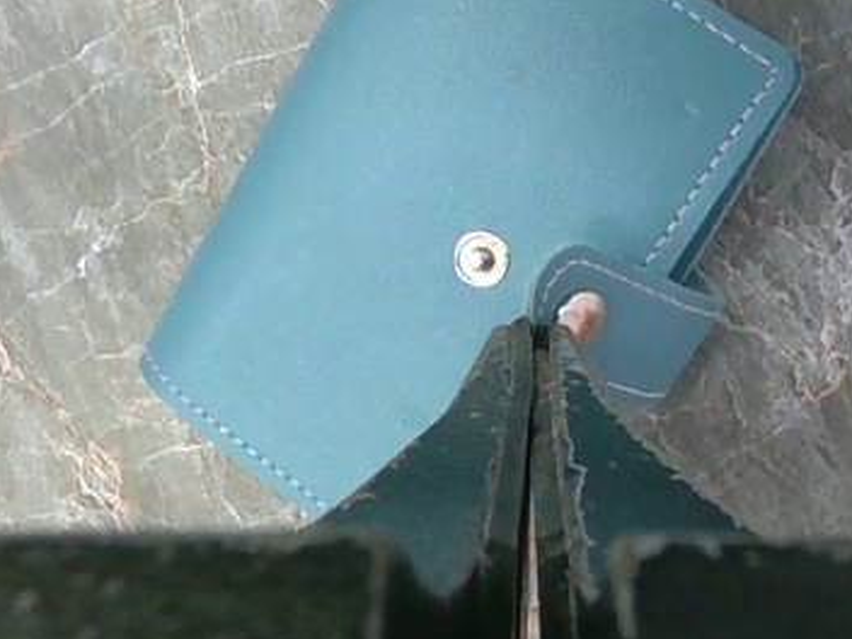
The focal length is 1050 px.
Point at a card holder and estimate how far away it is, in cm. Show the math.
Position in the image: (531, 110)
Edges: (271, 117), (694, 354)
Apparent span = √((694 - 271)² + (354 - 117)²) = 485 px
True span ≈ 8.0 cm
Depth = focal length · true span / apparent span = 1050 · 8.0 / 485 = 17.3 cm
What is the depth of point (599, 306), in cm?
15.6
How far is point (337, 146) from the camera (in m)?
0.17
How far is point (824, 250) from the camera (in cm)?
19.0
